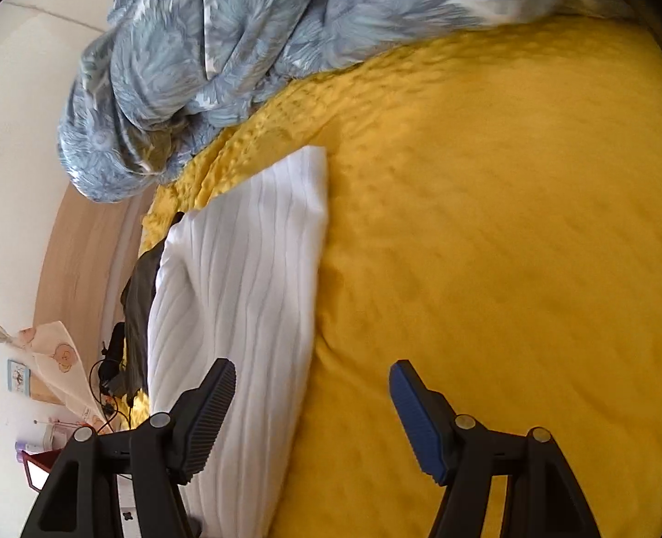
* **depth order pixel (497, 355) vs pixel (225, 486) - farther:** Pixel (225, 486)
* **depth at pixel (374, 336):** 15.1 cm
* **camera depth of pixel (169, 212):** 55.3 cm
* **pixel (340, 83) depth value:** 24.2 cm
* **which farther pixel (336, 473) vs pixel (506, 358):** Pixel (336, 473)
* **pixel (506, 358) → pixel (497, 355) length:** 0.5 cm
